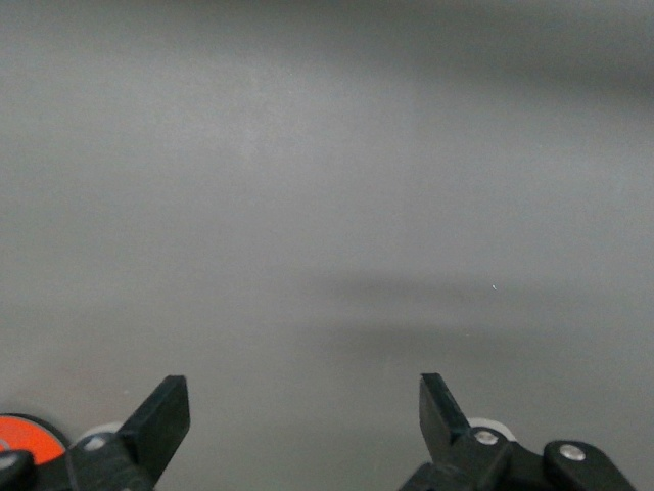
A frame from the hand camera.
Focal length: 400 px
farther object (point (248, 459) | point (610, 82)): Point (248, 459)
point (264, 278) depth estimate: 21.6 in
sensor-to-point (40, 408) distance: 22.7 in
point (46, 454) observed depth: 22.2 in
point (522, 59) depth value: 19.9 in
